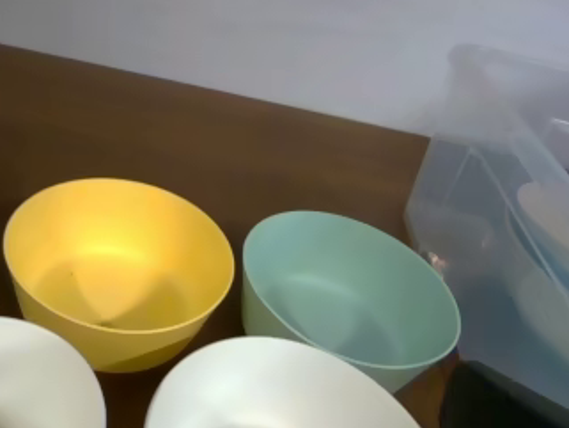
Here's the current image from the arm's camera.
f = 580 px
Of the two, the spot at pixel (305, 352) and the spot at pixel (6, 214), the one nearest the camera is the spot at pixel (305, 352).
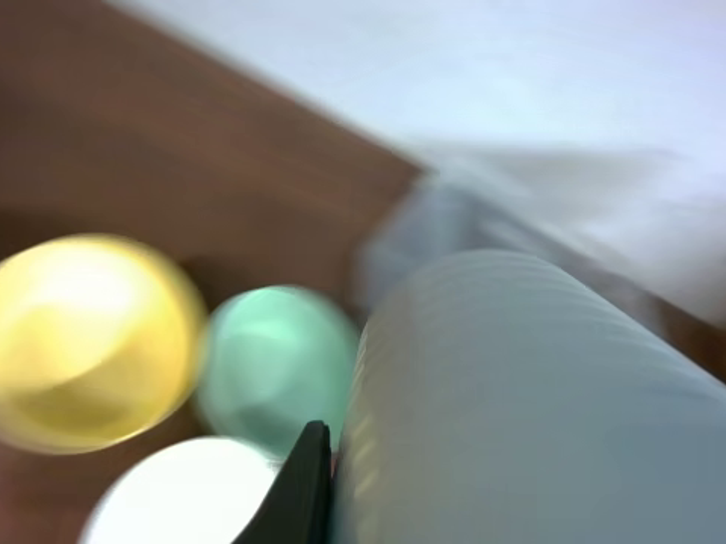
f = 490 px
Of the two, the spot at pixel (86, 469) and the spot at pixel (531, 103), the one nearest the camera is the spot at pixel (86, 469).
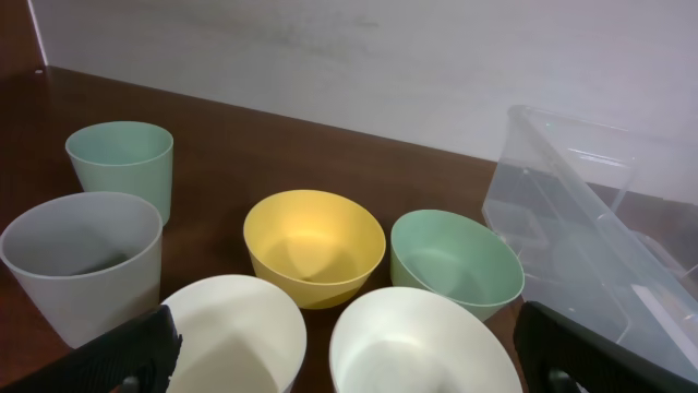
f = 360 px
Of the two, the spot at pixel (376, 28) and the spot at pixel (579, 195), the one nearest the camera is the spot at pixel (579, 195).
